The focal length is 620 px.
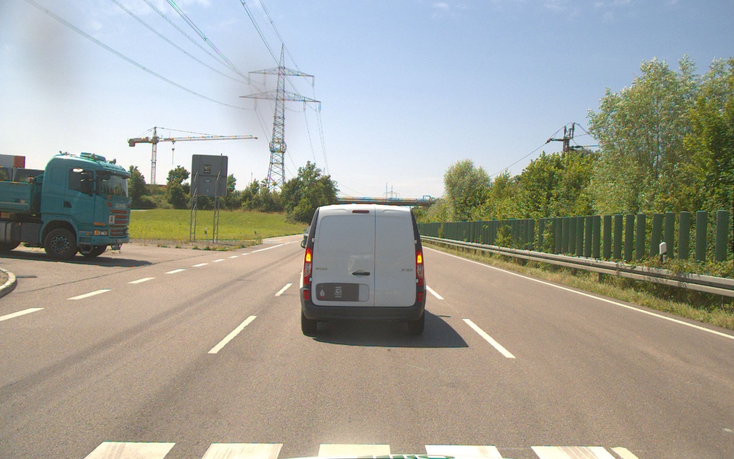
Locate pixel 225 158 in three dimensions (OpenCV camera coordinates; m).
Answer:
(-9.57, -4.18, 40.13)

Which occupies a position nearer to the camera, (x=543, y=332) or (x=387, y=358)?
(x=387, y=358)

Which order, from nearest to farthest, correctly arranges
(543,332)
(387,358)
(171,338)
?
1. (387,358)
2. (171,338)
3. (543,332)

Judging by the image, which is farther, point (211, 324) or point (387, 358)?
point (211, 324)

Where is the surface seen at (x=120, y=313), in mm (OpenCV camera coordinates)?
(-4288, 1414, 10471)

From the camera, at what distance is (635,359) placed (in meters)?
7.37

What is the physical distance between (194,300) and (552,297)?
310 inches

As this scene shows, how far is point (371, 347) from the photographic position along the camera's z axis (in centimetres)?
784

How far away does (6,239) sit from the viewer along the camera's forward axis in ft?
68.0

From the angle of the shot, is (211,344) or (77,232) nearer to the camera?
(211,344)

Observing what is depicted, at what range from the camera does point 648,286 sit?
14.9m

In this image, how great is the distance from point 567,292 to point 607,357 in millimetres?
7980

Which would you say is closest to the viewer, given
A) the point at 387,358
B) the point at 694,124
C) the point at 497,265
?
the point at 387,358

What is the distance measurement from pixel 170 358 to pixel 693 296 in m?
10.9

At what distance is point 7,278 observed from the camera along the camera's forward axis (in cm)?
1478

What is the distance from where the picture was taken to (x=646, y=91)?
805 inches

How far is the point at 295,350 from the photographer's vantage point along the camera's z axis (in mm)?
7525

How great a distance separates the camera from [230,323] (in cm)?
944

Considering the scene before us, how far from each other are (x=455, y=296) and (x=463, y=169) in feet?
141

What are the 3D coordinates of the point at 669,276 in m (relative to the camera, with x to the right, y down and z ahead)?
(6.24, 1.01, 13.00)

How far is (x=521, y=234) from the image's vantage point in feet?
85.4

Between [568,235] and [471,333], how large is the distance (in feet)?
42.4

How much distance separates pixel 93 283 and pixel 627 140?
55.6 ft
